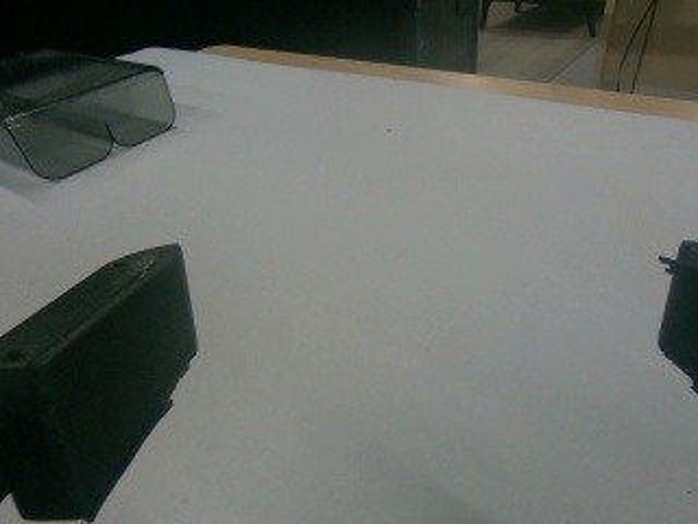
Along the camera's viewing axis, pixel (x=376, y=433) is 16.5 centimetres out.
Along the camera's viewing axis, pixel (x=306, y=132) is 38.6 centimetres out.
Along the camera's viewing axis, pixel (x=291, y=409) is 17.9 centimetres out.
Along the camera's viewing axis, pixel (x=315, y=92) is 46.2 centimetres out.
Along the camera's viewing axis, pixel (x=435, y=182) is 29.8 centimetres out.
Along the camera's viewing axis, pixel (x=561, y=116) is 35.5 centimetres out.
